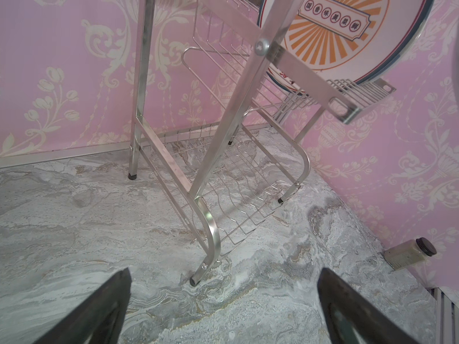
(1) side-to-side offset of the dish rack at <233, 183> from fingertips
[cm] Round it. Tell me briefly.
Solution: 3 centimetres to the right, roughly.
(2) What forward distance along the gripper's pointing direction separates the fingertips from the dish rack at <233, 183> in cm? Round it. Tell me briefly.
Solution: 38 centimetres ahead.
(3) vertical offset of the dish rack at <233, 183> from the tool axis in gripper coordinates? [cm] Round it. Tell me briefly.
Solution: Go 17 centimetres down.
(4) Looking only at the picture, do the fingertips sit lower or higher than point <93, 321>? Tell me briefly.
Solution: In the picture, the fingertips appear higher than point <93, 321>.
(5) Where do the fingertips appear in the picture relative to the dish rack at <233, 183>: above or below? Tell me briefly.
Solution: In the picture, the fingertips are below the dish rack at <233, 183>.
